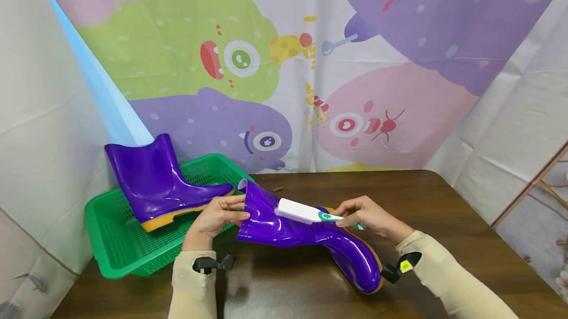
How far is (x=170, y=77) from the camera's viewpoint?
1.721 ft

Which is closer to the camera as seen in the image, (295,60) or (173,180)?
(295,60)

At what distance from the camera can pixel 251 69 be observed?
49.9 cm

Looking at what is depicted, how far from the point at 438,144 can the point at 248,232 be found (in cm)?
66.3

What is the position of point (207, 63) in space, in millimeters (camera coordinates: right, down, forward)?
(-181, -247, 511)

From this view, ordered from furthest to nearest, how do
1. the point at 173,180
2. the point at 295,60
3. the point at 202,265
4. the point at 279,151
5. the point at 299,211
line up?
the point at 279,151 > the point at 173,180 > the point at 295,60 > the point at 299,211 > the point at 202,265

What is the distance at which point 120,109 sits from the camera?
1.923 feet

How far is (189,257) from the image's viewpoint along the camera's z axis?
38.6 centimetres

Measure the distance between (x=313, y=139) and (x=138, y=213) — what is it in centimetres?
51.4

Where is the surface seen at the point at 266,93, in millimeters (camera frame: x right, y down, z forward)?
(-47, -183, 548)

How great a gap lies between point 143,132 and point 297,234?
1.751ft

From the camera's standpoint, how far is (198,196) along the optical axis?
1.915 feet

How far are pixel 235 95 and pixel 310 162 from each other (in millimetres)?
344

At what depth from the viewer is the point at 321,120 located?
62.0cm

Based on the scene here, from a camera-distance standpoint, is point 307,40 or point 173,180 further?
point 173,180

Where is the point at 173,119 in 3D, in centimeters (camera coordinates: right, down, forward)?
(-31.6, -12.8, 62.5)

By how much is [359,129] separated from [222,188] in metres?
0.425

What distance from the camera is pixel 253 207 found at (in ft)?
1.454

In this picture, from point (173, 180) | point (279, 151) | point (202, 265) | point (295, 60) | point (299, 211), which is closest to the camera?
point (202, 265)

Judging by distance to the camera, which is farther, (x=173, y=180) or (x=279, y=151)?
(x=279, y=151)

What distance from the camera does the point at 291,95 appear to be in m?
0.571

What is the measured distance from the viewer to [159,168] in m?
0.603

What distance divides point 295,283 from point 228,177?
35.9cm
